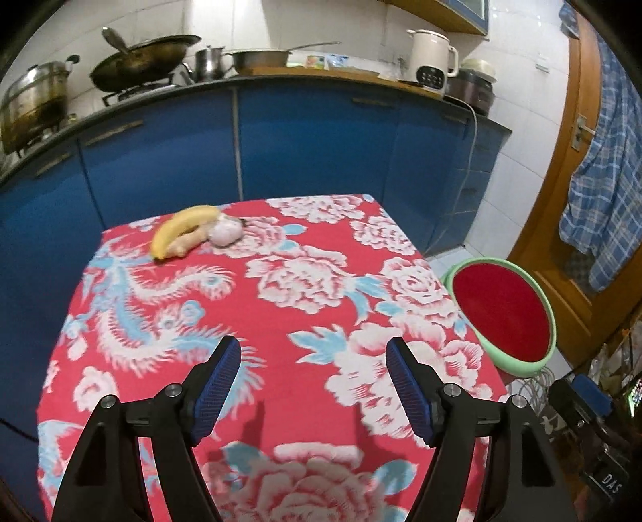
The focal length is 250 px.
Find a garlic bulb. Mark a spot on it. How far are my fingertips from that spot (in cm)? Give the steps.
Where the fingertips would meet: pixel (315, 339), depth ≈ 13.1 cm
Garlic bulb: pixel (226, 233), depth ≈ 33.4 cm
Ahead = object depth − fingertip depth = 33.4 − 13.1 = 20.3 cm
Right of the fingertips ≈ -12.7 cm
Down from the fingertips ≈ -9.4 cm
Straight-line distance = √(ahead² + right² + down²) = √(20.3² + (-12.7)² + (-9.4)²) = 25.7 cm
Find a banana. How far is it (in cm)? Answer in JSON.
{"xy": [180, 229], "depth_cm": 34.9}
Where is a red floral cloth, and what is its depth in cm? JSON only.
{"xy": [280, 304], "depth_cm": 28.0}
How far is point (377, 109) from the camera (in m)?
0.567
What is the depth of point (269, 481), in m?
0.144
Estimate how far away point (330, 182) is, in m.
0.677
